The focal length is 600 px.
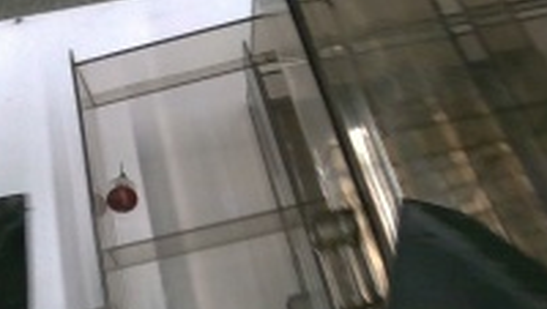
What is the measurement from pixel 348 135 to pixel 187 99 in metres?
0.142

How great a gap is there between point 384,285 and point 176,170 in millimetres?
143

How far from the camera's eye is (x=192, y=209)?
25.6cm

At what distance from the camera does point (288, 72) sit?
203 millimetres

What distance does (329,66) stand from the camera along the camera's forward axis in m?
0.166

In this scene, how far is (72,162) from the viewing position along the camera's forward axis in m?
0.263

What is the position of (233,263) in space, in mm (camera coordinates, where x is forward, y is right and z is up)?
(245, -17, -45)

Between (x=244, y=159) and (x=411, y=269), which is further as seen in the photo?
(x=244, y=159)

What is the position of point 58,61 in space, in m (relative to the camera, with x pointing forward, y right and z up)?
(0.292, -0.109, 0.048)

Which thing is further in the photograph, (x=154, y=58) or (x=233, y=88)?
(x=233, y=88)

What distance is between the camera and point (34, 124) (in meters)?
0.272

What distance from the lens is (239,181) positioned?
0.866 feet

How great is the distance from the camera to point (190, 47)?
0.750 ft

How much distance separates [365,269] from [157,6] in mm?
213

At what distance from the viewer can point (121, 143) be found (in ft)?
0.890

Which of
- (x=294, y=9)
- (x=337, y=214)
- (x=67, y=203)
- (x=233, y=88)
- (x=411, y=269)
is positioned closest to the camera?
(x=411, y=269)

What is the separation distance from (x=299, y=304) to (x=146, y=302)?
0.061 metres

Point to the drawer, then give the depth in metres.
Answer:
(187, 274), 0.240 metres

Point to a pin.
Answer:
(118, 195)
